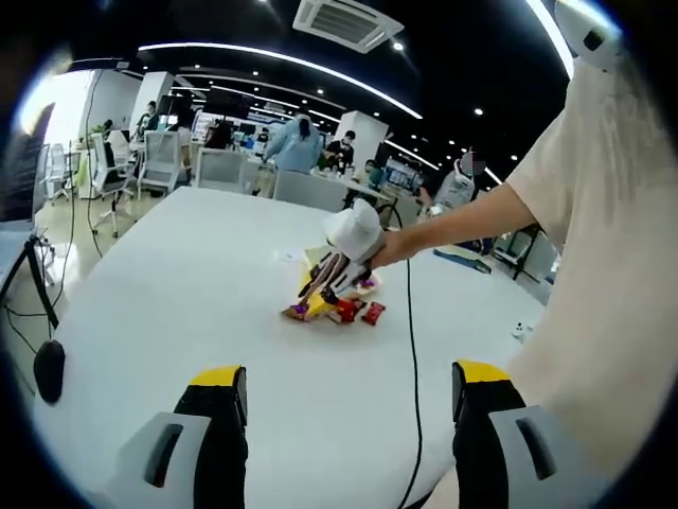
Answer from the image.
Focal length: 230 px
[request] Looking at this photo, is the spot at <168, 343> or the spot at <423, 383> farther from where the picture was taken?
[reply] the spot at <423, 383>
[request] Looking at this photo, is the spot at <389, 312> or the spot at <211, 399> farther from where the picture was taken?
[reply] the spot at <389, 312>
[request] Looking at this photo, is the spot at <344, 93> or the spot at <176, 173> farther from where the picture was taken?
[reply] the spot at <344, 93>
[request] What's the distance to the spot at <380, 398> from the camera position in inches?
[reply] about 11.6 inches
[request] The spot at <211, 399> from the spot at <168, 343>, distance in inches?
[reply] about 10.5 inches
